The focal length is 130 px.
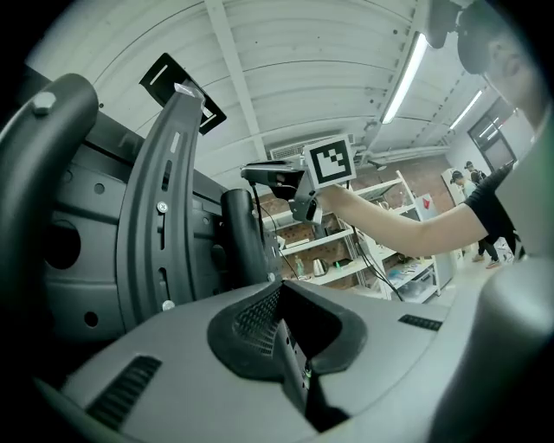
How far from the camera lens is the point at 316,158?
0.556ft

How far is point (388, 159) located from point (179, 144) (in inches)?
130.97

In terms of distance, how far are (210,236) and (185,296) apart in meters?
0.081

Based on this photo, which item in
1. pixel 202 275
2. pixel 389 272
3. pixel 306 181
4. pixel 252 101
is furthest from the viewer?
pixel 389 272

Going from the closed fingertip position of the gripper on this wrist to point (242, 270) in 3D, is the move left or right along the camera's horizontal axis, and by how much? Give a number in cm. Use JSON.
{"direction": "left", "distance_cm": 5.1}

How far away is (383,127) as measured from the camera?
60.49 inches

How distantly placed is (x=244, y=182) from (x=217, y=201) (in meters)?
2.145

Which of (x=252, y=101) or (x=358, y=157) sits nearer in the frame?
(x=252, y=101)

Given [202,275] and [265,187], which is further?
[265,187]

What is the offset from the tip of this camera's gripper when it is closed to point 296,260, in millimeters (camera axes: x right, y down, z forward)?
(249, 521, 1671)

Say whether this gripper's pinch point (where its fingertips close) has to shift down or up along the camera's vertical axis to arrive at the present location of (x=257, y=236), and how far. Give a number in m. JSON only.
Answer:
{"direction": "up", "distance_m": 0.029}

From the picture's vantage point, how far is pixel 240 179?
7.406 feet

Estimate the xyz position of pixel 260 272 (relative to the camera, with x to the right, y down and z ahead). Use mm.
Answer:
(-22, 66, 156)

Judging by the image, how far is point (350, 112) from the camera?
4.687 ft

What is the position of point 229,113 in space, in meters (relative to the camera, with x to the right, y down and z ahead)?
(-0.524, -1.145, 1.151)

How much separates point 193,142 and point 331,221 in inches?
84.52

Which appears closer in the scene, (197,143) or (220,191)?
(220,191)

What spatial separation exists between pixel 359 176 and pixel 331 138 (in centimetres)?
272.9

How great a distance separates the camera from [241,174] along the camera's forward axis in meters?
0.235

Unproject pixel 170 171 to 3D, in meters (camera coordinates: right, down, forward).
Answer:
(-0.124, -0.055, 0.123)

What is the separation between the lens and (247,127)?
1378 millimetres

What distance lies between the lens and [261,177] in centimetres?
22.1

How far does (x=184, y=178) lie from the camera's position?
141mm

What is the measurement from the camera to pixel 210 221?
16.9 cm

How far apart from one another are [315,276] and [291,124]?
1.954m

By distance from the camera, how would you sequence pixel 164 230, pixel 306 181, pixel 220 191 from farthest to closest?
pixel 220 191 → pixel 306 181 → pixel 164 230

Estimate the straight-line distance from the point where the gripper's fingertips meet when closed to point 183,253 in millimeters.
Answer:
103
